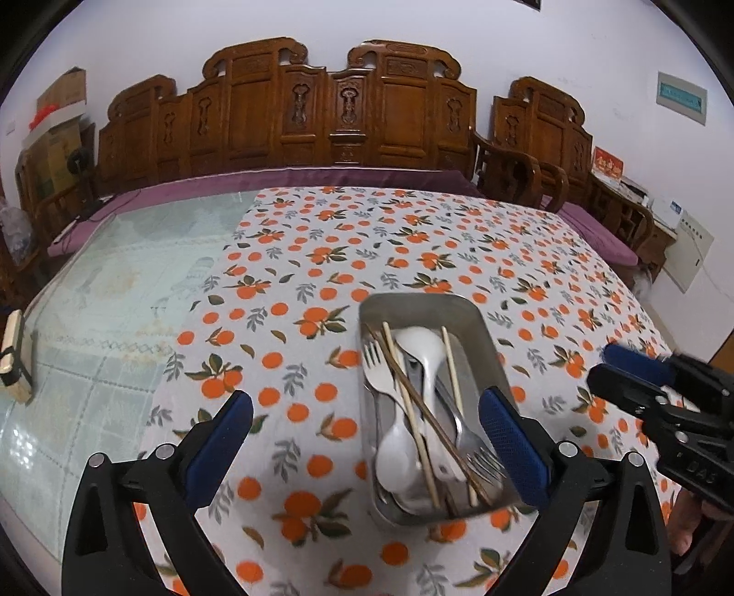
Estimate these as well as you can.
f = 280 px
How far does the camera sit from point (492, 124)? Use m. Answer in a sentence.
Looking through the camera, point (492, 124) is about 1.087 m away.
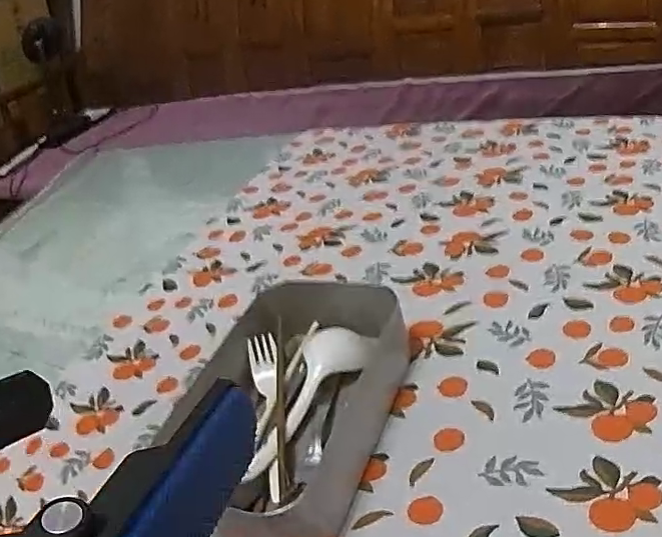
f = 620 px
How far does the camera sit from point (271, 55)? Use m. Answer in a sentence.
Looking through the camera, point (271, 55) is about 1.670 m away.
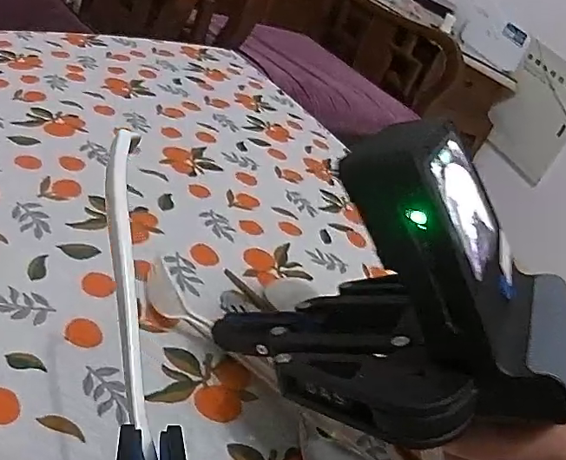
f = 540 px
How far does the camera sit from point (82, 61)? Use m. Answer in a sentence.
Looking through the camera, point (82, 61) is about 0.558 m away.
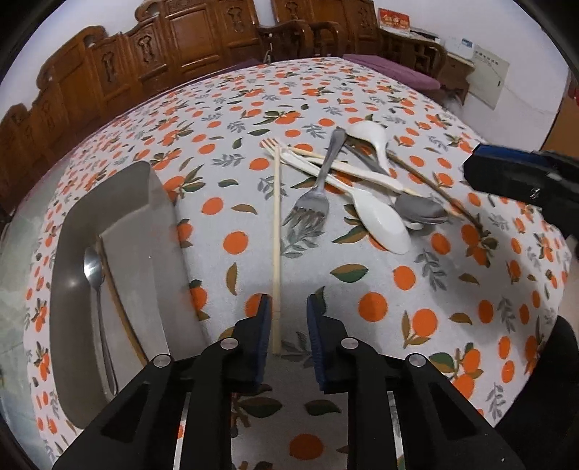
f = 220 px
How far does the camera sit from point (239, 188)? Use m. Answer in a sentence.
Looking through the camera, point (239, 188) is about 0.205 m away.
